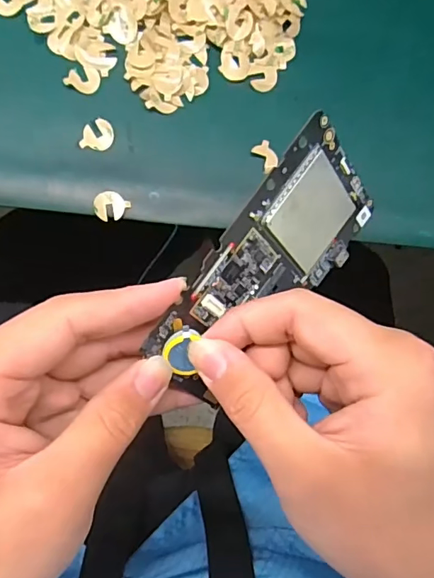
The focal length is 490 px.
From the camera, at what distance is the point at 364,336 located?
0.173 meters

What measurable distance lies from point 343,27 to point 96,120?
16.2cm

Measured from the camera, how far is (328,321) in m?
0.177

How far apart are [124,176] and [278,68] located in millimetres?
114

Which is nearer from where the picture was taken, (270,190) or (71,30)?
(270,190)

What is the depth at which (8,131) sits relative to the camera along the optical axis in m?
0.294

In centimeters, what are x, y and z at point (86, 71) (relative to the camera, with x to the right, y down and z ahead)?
(-7.6, -12.6, 29.9)

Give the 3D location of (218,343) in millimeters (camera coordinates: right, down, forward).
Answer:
(1, 22, 194)

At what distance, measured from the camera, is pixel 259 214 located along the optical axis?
20.3 cm

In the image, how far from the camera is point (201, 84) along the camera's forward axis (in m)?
0.303

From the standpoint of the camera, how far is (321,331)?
0.582 feet

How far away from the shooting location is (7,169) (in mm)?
291

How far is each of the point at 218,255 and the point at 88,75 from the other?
0.168 metres

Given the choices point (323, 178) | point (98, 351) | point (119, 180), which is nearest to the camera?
point (98, 351)

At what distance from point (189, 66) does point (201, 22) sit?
0.028 metres

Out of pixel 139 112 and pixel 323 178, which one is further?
pixel 139 112

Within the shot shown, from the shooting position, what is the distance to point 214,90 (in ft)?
0.999

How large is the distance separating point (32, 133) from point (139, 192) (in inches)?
2.82

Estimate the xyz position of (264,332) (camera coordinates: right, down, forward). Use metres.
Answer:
(0.019, 0.017, 0.193)

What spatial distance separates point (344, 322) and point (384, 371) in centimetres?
2.2

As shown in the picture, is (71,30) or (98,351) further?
(71,30)

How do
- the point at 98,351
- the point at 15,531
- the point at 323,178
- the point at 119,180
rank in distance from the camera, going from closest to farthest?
the point at 15,531, the point at 98,351, the point at 323,178, the point at 119,180

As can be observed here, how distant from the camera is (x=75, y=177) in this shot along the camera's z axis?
291 millimetres
